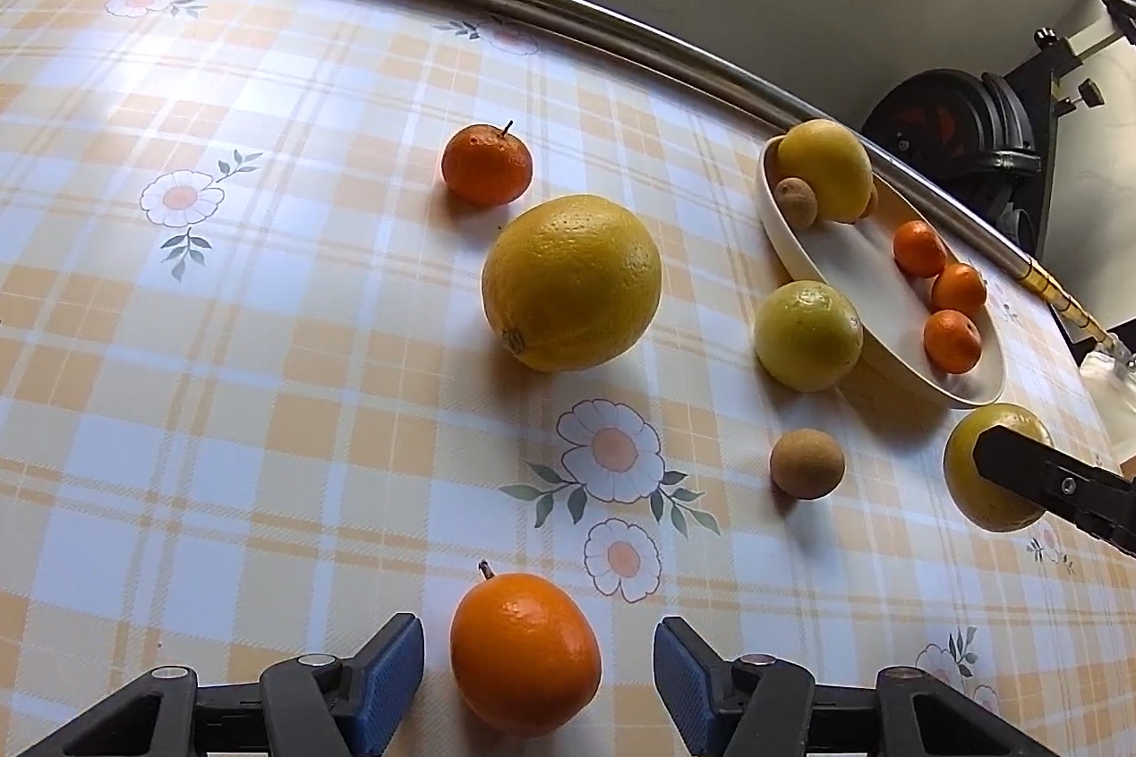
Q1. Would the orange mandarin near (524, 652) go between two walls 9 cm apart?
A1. yep

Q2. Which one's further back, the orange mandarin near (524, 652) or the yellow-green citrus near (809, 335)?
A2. the yellow-green citrus

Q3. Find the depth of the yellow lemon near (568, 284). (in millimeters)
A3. Depth: 187 mm.

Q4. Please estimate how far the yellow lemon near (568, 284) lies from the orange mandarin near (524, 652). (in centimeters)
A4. Around 10 cm.

